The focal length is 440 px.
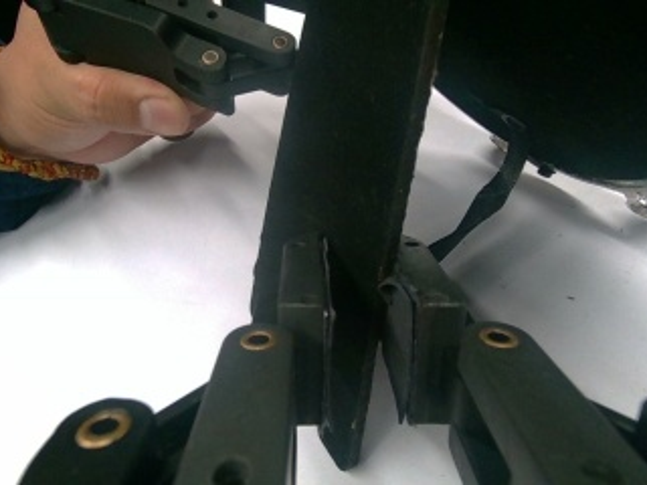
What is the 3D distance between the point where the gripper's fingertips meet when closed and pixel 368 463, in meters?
0.058

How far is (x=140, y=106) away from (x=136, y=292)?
0.083m

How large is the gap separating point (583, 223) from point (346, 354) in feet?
0.355

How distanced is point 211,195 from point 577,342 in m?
0.170

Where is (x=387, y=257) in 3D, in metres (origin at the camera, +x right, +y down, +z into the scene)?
(0.012, 0.003, 0.086)

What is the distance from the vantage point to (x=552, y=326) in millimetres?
136

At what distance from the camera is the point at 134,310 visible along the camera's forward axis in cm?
19.0

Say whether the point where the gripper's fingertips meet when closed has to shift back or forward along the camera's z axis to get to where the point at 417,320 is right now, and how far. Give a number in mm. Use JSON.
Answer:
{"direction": "back", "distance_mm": 39}

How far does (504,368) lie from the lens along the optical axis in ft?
0.206

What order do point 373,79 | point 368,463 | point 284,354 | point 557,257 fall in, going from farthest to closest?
point 557,257
point 368,463
point 373,79
point 284,354

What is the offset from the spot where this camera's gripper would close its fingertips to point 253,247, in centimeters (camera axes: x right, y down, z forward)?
(-3.7, -0.6, 8.0)

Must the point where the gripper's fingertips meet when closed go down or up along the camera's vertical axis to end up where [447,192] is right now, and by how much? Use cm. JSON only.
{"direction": "up", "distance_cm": 2.9}

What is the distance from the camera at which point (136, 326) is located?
0.604 feet

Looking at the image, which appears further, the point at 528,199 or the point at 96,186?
the point at 96,186

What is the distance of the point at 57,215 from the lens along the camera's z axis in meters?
0.251

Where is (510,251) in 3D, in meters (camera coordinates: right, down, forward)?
(0.066, 0.003, 0.156)

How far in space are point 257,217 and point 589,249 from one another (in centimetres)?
13.2

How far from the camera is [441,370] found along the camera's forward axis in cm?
7.6

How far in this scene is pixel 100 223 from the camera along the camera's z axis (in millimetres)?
236

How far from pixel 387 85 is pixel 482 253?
93 mm

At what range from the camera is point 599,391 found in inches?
4.81

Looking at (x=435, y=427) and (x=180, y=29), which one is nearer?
(x=435, y=427)

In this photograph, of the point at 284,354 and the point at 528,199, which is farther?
the point at 528,199

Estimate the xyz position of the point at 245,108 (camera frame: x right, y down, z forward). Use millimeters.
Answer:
(-47, -81, 264)

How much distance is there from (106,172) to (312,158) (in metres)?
0.203

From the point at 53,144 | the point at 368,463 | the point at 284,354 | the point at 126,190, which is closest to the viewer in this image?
the point at 284,354

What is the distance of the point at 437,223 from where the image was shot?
17.2 centimetres
